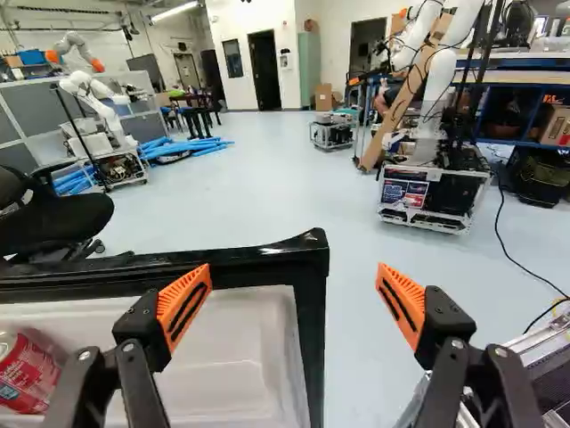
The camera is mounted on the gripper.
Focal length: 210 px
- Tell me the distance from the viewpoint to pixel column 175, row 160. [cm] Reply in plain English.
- The depth of pixel column 175, row 160 is 326.4 cm.
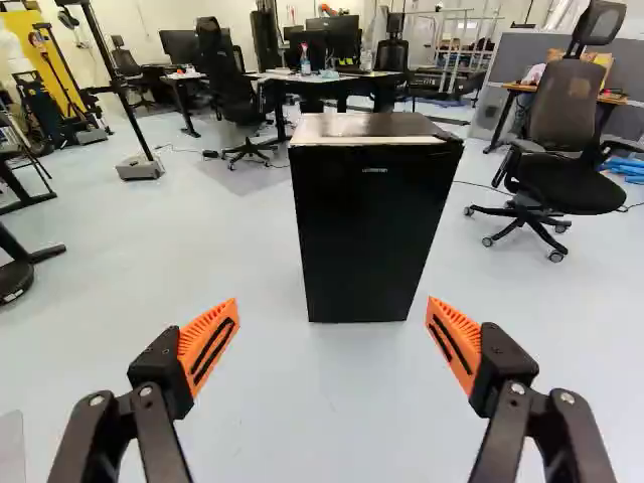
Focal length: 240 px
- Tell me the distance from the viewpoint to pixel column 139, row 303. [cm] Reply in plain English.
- The depth of pixel column 139, row 303 is 122.2 cm.
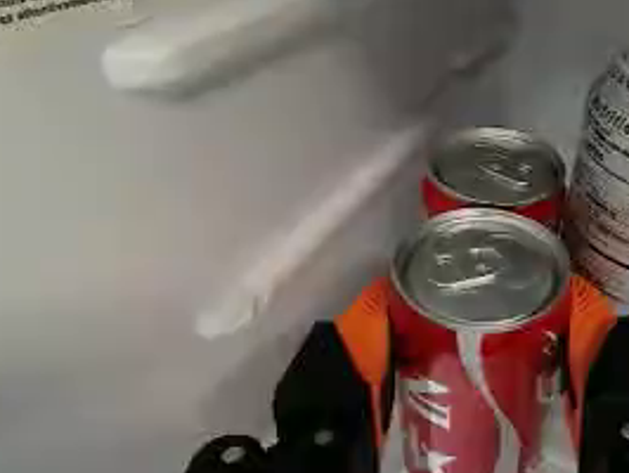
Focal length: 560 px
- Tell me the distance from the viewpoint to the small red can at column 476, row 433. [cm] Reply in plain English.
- The depth of the small red can at column 476, row 433 is 14.8 cm.
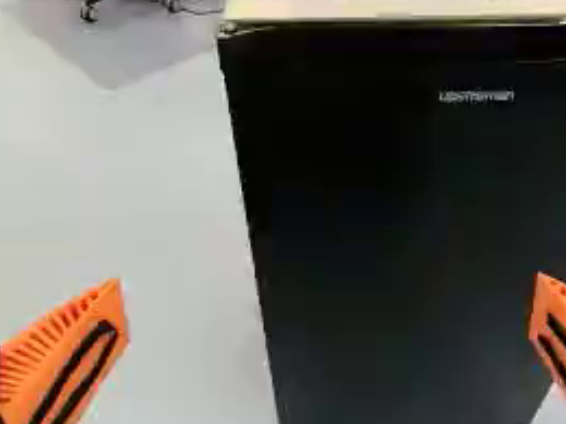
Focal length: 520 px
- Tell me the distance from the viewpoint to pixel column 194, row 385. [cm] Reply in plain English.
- The depth of pixel column 194, row 385 is 107.2 cm.
